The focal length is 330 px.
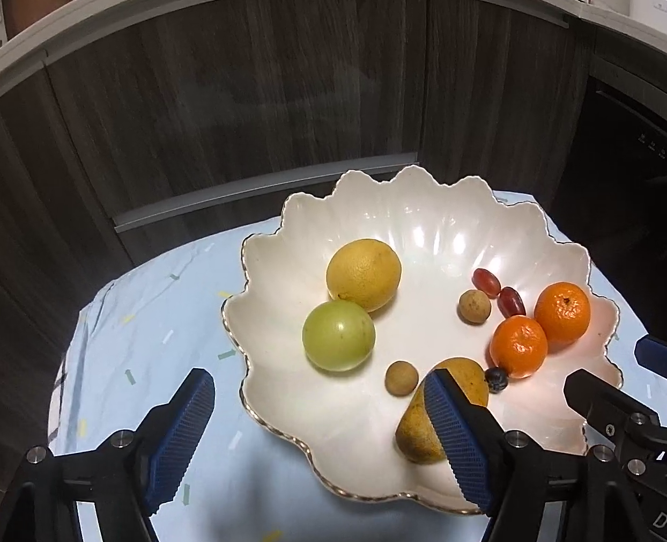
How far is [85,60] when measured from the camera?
297mm

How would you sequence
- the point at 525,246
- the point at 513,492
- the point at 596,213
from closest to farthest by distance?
the point at 513,492
the point at 525,246
the point at 596,213

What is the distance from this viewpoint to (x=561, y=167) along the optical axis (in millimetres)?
633

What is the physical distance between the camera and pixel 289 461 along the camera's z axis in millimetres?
188

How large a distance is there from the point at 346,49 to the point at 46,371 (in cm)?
97.1

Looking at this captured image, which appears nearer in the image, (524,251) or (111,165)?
(524,251)

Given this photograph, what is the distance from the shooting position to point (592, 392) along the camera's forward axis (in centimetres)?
10.0

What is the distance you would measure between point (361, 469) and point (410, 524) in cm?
6.3

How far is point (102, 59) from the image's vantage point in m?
0.310

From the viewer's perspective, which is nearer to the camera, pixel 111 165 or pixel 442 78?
pixel 111 165

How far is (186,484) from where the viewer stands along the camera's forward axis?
0.560 ft

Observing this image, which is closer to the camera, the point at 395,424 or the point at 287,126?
the point at 395,424

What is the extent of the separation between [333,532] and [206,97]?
524mm

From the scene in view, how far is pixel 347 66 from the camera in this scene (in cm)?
43.7

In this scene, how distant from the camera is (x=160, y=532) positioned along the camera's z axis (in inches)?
5.62

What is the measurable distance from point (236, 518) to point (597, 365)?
25.9 centimetres

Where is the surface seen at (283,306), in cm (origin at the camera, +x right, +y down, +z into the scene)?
(-3.7, 2.6, 24.3)

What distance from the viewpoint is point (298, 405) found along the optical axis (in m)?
0.189

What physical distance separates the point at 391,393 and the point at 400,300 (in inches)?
3.38

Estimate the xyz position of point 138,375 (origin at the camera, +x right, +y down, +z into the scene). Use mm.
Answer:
(-161, 85, 228)

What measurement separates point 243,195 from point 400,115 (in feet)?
0.999

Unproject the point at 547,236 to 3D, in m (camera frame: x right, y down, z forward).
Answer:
(0.192, -0.033, 0.250)

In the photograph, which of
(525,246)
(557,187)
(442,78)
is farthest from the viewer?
(557,187)
